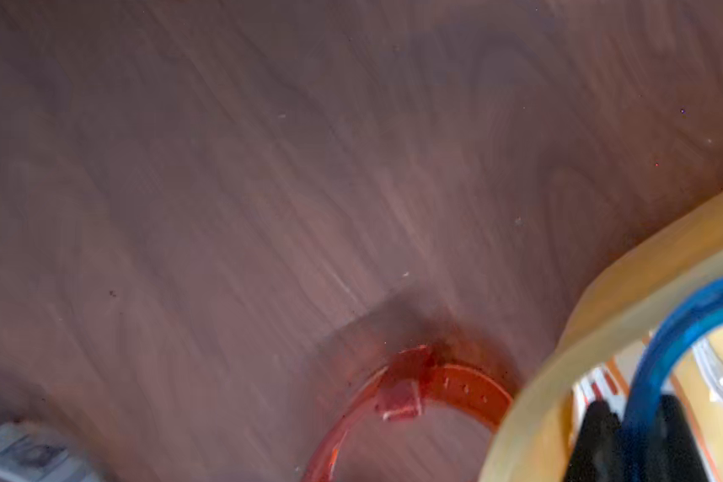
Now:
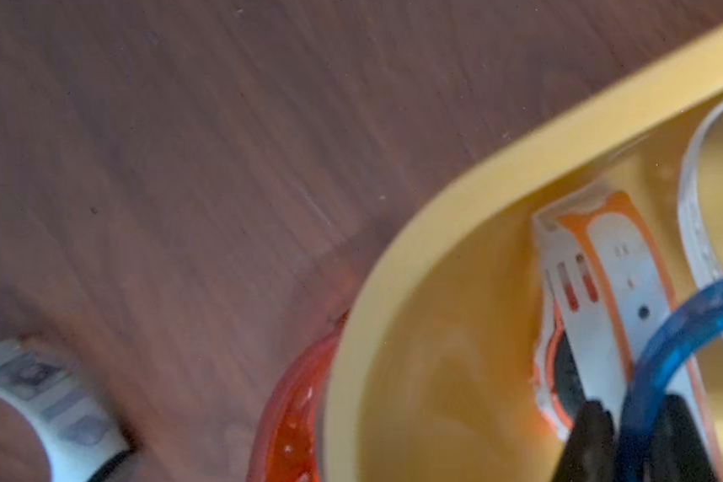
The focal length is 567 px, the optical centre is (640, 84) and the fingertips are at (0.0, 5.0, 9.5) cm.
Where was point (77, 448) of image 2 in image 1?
out of view
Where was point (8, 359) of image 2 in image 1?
[9, 442]
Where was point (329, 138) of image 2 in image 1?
[358, 224]
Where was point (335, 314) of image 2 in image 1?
[355, 380]
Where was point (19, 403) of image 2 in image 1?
out of view
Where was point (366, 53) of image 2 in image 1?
[398, 153]
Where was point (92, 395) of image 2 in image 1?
[95, 472]
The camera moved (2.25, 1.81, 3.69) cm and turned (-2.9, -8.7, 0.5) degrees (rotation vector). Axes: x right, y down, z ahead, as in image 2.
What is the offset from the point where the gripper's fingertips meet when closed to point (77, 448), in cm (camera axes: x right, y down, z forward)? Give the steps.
Match in image 1: out of view, so can't triangulate
Depth by eye: about 15.8 cm
Right of the camera: about -15.8 cm
Down from the camera: about 9.5 cm
From the fingertips = (right, down, depth) - fingertips = (-15.8, 9.5, 15.8) - (0.0, 5.0, 9.5) = (-15.8, 4.5, 6.3) cm
Would closing now pinch that exact spot? no
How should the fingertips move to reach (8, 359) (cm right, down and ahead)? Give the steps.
Match in image 1: (9, 442)
Lens distortion: small
Corrected for the turn = (9, 442) rotated by (2.9, 8.7, -0.5) degrees = (190, 363)
Parallax in x = 190 - 8 = 182 px
Pixels from centre = 190 - 640 = -450 px
Depth = (focal length * move right - pixels from centre * move ahead) / parallax = (567 * 2.25 - (-450) * 3.69) / 182 = (1275.75 - (-1660.5)) / 182 = 2936.25 / 182 = 16.1 cm
Right of the camera: about -18.1 cm
Down from the camera: about 7.4 cm
From the fingertips = (right, down, depth) - fingertips = (-18.1, 7.4, 16.1) - (0.0, 5.0, 9.5) = (-18.1, 2.4, 6.6) cm
Would closing now pinch that exact spot? no
